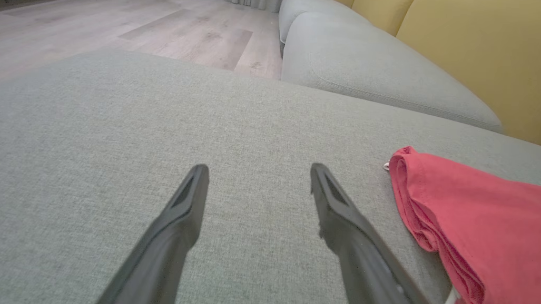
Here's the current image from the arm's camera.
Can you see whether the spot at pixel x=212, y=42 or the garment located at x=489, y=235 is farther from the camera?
spot at pixel x=212, y=42
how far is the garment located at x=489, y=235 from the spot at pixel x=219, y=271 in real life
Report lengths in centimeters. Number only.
19.9
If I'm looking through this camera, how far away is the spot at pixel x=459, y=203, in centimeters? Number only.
22.1
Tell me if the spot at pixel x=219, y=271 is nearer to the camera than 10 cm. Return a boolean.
False
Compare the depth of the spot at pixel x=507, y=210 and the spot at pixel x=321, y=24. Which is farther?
spot at pixel x=321, y=24
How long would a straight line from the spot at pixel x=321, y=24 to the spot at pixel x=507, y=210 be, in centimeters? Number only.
102.6
